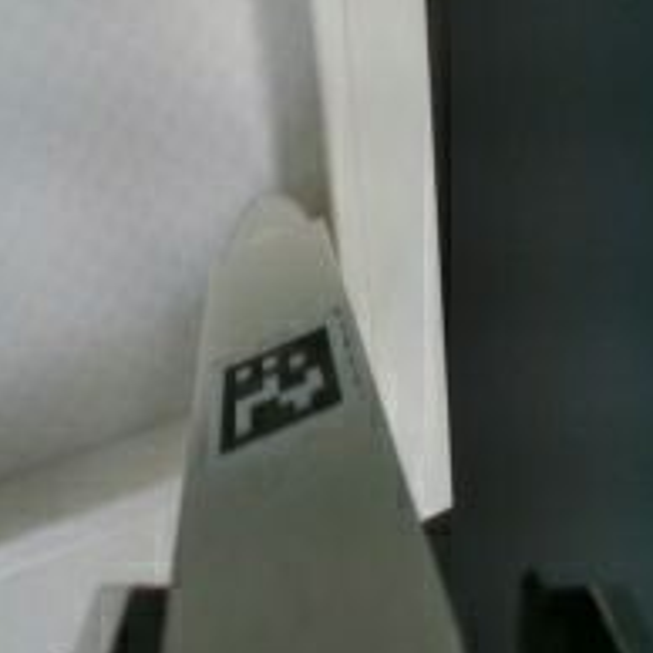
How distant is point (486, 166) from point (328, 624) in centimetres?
13.8

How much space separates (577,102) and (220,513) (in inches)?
6.01

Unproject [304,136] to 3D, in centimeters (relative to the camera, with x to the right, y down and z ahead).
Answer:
(-0.7, -3.3, 16.6)

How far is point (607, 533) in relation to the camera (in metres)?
0.213

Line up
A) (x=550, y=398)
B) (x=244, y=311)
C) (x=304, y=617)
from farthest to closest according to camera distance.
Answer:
(x=550, y=398) → (x=244, y=311) → (x=304, y=617)

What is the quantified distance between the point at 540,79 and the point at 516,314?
0.046m

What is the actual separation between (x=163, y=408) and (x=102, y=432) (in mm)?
20

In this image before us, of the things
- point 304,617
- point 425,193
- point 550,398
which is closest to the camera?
point 304,617

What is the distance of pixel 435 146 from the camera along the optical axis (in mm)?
175

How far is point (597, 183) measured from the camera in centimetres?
18.5

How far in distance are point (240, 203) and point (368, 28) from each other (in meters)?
0.052

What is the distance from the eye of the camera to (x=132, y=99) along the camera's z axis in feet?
0.516

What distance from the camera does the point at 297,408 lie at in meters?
0.090

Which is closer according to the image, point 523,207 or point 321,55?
point 321,55

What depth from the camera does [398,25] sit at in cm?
14.0

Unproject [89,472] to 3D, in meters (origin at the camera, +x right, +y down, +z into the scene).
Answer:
(-0.074, 0.026, 0.166)

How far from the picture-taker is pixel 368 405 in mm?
88

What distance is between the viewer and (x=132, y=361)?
171 mm

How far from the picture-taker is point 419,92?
14.4 cm

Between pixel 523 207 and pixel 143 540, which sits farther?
pixel 523 207

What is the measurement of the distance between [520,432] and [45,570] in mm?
162

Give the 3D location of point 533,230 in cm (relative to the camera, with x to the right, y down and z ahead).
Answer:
(7.1, -1.9, 18.5)

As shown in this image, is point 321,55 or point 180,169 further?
point 180,169
